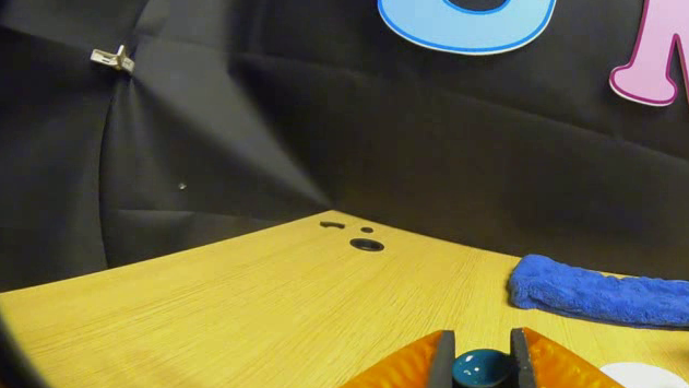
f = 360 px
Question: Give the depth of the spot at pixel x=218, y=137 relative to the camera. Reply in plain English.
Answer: The spot at pixel x=218, y=137 lies at roughly 24.6 inches from the camera.

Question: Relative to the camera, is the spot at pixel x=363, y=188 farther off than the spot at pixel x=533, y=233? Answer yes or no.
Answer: yes

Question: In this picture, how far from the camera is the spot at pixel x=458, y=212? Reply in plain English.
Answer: Relative to the camera, the spot at pixel x=458, y=212 sits at a depth of 22.0 inches.

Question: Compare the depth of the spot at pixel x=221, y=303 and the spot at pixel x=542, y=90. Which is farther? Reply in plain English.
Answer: Seen from the camera, of the spot at pixel x=221, y=303 and the spot at pixel x=542, y=90 the further one is the spot at pixel x=542, y=90.

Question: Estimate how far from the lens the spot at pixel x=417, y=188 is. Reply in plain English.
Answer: The distance from the camera to the spot at pixel x=417, y=188 is 22.9 inches.

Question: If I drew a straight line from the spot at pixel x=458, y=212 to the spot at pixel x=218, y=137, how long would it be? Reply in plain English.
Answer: As the crow flies, the spot at pixel x=458, y=212 to the spot at pixel x=218, y=137 is 18.4 inches.

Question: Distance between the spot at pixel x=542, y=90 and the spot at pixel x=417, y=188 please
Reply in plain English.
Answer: The straight-line distance between the spot at pixel x=542, y=90 and the spot at pixel x=417, y=188 is 10.9 inches.

